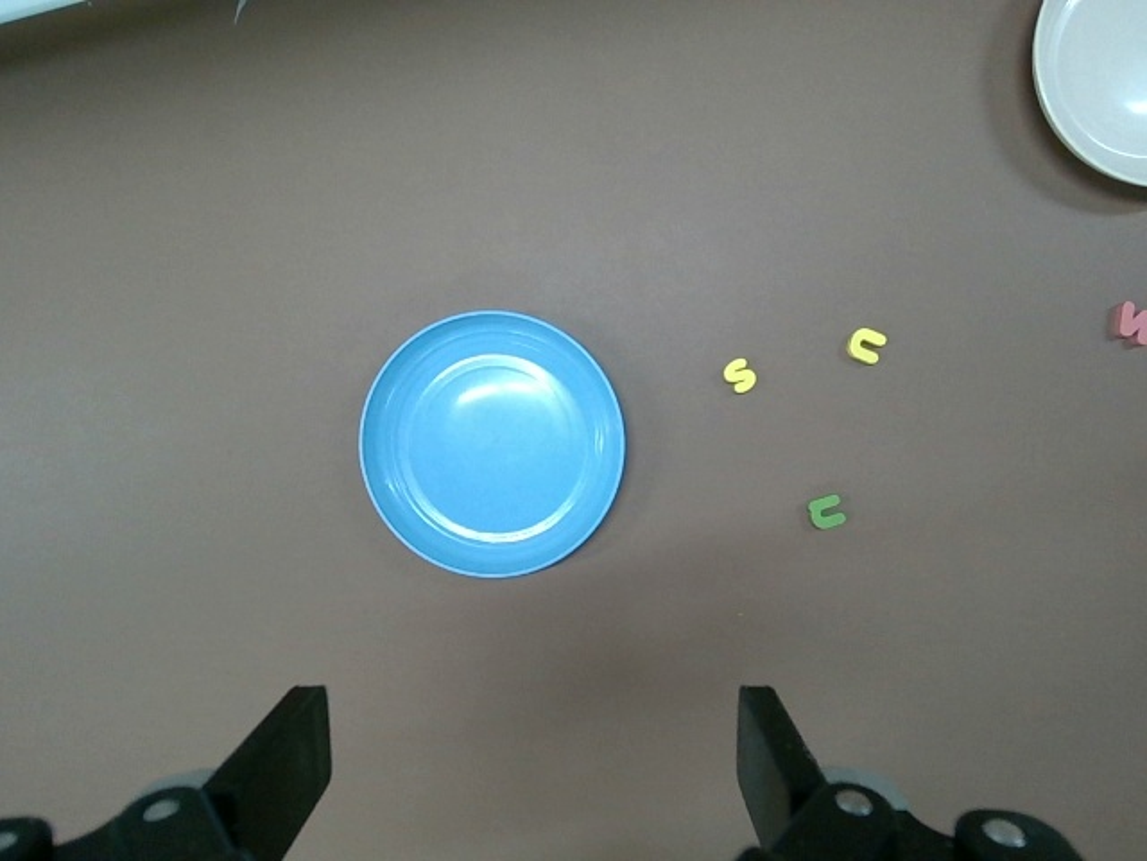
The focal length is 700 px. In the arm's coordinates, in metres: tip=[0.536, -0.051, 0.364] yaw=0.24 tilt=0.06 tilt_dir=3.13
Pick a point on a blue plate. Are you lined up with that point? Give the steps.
Blue plate: at (495, 443)
Going straight down, the gripper lands at: (595, 486)
Gap right in the image ≈ -0.077 m
Gap up in the image ≈ 0.032 m
Image right, in the arm's axes = (cos(yaw), sin(yaw)) = (cos(0.24), sin(0.24)) = (0.971, 0.238)
Image up, in the arm's axes = (-sin(yaw), cos(yaw)) = (-0.238, 0.971)
Move = gap right * image right + gap up * image up = -0.077 * (0.971, 0.238) + 0.032 * (-0.238, 0.971) = (-0.082, 0.013) m
Goal = tip + move = (0.536, -0.051) + (-0.082, 0.013) = (0.454, -0.038) m
Distance to move = sqrt((-0.082)^2 + 0.013^2) = 0.083 m
Lined up (within 0.02 m)? 0.083 >= 0.02, so no
